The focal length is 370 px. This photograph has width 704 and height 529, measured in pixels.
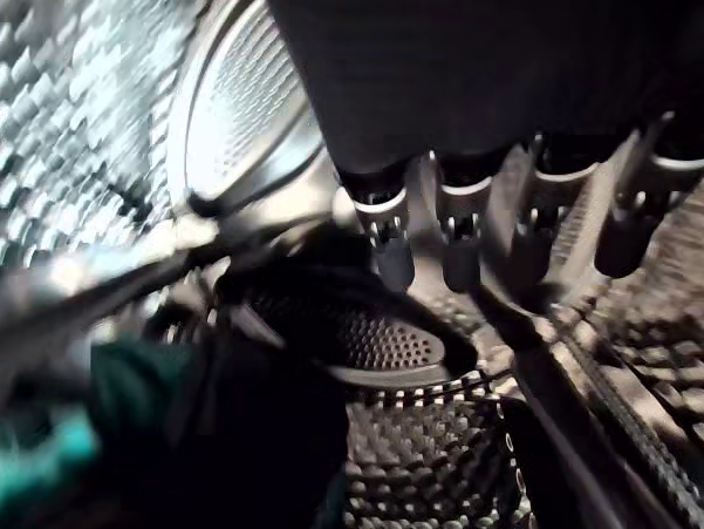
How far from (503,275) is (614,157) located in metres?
0.053

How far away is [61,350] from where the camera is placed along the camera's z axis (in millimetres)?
127

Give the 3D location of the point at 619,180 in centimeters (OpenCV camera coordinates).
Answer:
(5.7, -1.8, 7.9)

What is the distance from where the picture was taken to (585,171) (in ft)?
0.241

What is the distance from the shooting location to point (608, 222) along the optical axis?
0.090 meters

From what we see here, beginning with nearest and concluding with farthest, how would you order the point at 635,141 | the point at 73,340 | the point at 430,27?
the point at 430,27 → the point at 635,141 → the point at 73,340

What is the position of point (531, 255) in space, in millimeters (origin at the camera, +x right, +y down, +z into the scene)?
(49, -2, 100)

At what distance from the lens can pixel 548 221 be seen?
0.295ft

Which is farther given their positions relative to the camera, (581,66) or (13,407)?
(13,407)

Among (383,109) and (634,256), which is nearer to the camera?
(383,109)

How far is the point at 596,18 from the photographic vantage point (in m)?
0.042

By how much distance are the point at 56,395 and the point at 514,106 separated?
0.144m

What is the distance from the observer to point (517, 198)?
0.096 metres

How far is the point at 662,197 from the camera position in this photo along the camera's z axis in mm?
75

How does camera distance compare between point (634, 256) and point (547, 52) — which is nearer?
point (547, 52)

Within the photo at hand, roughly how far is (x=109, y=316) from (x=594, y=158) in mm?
206

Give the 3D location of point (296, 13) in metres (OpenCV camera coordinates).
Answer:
(-0.006, -0.027, 0.042)

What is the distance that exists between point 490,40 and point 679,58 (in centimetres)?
2.6

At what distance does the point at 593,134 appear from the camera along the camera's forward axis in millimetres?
58

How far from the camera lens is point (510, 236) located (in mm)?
110

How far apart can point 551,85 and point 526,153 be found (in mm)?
31

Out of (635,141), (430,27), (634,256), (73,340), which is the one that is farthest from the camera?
(73,340)
